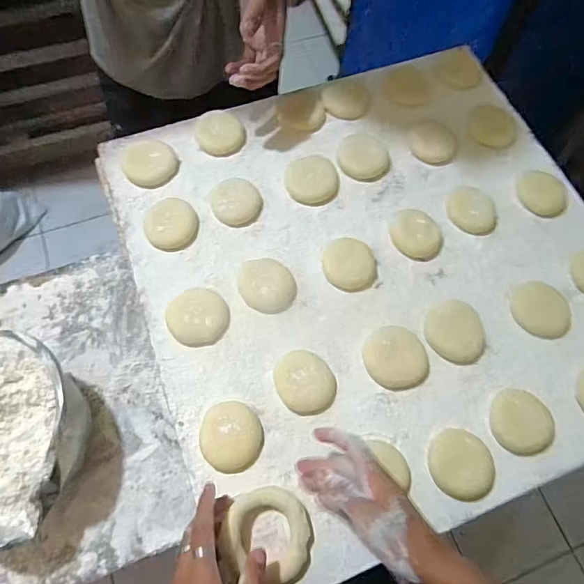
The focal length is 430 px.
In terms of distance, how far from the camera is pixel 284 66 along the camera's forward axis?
1.795m

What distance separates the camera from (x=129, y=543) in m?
0.482

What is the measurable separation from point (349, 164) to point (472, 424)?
347 millimetres

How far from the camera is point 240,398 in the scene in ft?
1.491

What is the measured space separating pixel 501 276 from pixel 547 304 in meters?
0.058

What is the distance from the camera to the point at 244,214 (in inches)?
20.99

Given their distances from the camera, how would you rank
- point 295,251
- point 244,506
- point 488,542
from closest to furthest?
point 244,506 → point 295,251 → point 488,542

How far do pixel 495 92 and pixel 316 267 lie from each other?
0.382 m

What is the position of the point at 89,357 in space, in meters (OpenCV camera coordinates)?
(-0.265, 0.086, 0.558)

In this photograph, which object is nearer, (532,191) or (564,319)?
(564,319)

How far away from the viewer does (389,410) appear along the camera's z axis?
453 mm

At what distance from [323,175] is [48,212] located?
1265 millimetres

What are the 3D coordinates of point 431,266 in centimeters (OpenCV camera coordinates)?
(16.8, -3.1, 51.5)

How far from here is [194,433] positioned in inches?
17.39

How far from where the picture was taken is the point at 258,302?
482 mm

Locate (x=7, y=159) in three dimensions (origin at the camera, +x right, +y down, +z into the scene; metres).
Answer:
(-0.952, -0.444, 1.427)

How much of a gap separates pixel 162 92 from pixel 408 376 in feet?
1.962

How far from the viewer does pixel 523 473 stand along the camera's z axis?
0.431 m

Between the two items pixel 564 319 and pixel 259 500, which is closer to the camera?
pixel 259 500

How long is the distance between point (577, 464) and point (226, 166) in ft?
1.724

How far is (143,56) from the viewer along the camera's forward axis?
0.674 metres

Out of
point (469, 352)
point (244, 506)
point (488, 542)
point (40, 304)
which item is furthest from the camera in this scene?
point (488, 542)

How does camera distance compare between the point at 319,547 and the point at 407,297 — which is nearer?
the point at 319,547
